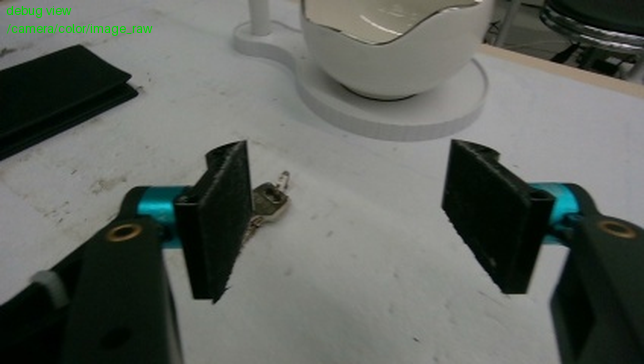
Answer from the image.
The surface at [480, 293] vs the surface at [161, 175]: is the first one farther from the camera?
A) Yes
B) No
B
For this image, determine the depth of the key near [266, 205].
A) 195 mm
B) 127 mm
A
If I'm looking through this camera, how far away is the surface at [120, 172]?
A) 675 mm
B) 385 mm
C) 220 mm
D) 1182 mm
C
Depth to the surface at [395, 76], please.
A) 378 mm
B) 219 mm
B
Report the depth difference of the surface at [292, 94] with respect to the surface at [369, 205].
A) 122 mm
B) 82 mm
B
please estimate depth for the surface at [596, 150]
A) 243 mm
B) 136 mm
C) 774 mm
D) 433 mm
A
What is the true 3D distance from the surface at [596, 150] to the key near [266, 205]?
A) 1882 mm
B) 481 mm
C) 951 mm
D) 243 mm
D
